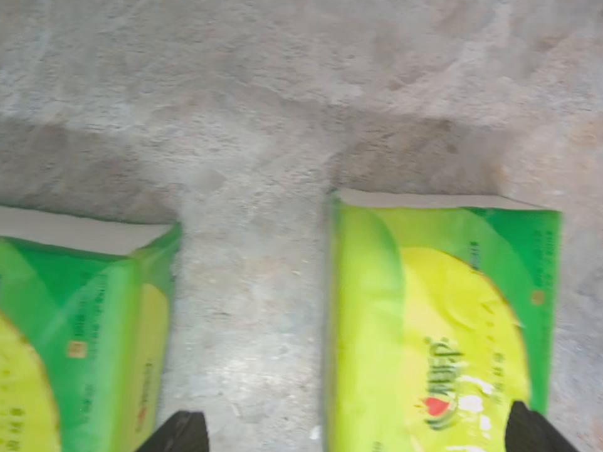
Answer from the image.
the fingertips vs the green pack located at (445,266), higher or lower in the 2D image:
lower
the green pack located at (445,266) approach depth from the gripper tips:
0.07 m
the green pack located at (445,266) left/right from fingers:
right by 0.03 m
